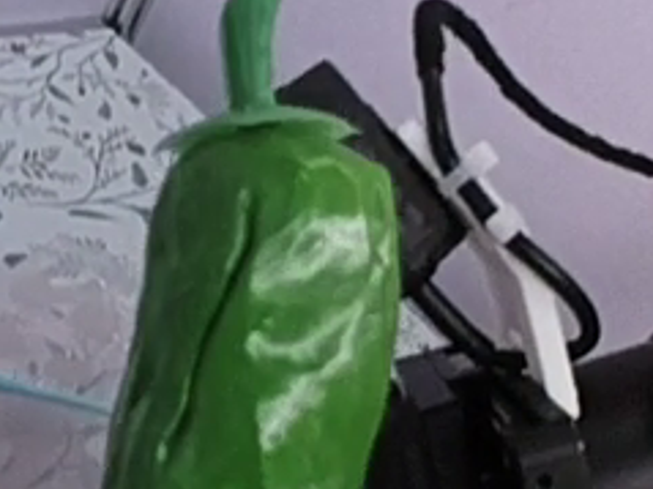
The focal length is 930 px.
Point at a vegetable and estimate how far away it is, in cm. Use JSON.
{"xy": [258, 372], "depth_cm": 8.3}
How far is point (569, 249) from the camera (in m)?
0.683
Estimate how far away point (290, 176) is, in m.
0.085
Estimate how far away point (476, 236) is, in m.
0.198
